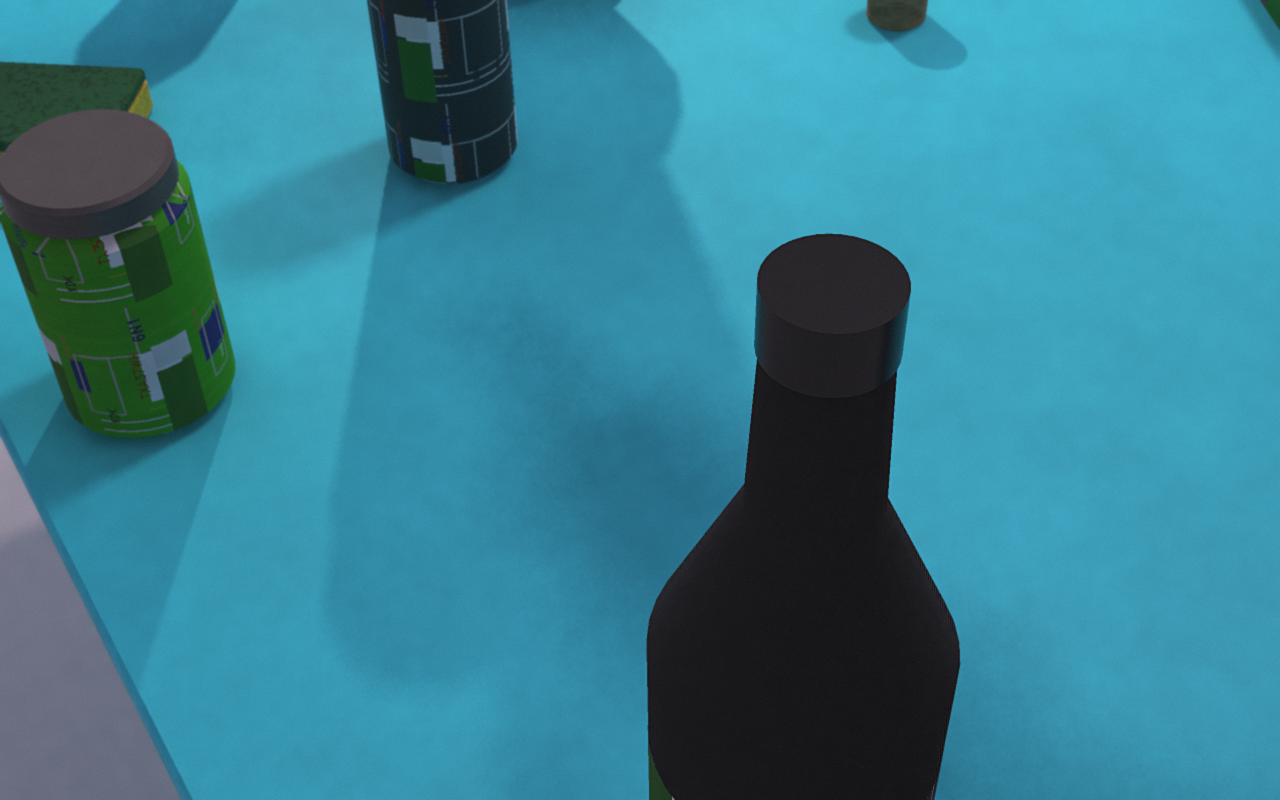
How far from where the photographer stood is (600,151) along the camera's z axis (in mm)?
864

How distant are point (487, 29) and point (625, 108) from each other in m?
0.12

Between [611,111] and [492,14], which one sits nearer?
[492,14]

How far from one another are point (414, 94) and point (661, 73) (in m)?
0.17

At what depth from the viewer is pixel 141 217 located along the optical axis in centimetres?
64.9

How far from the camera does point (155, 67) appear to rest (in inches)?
36.41

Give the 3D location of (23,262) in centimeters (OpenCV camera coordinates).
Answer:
(-24.1, -5.4, 65.8)

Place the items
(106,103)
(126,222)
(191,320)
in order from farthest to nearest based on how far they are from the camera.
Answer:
(106,103)
(191,320)
(126,222)

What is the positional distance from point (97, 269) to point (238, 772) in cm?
20.1

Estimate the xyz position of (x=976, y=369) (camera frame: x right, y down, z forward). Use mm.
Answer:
(149, -13, 745)

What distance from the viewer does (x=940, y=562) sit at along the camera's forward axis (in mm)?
667

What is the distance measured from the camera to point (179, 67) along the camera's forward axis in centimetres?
92.4

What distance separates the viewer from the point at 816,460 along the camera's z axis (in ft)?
1.13

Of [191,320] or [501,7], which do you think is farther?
[501,7]

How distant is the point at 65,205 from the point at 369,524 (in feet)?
0.56

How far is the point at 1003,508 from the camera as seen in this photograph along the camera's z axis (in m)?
0.69

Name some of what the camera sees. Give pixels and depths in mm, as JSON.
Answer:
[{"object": "jar", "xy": [116, 271], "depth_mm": 653}]

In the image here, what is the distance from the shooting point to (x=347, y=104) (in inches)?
35.31
